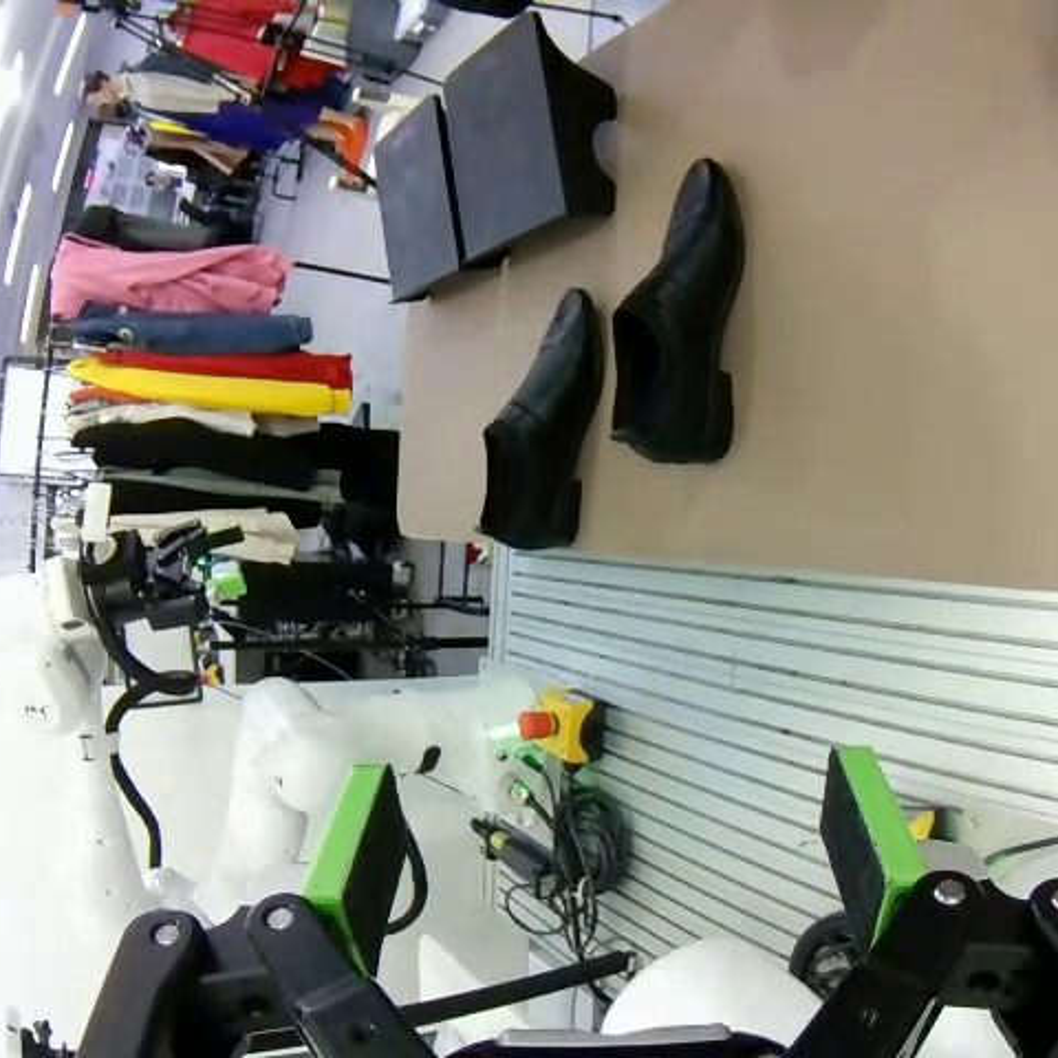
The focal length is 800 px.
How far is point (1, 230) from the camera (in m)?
3.85
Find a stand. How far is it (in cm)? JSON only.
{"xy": [501, 146], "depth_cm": 82.2}
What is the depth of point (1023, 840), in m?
0.56
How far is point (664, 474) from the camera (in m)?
0.73
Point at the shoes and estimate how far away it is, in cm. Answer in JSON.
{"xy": [545, 419], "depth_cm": 78.6}
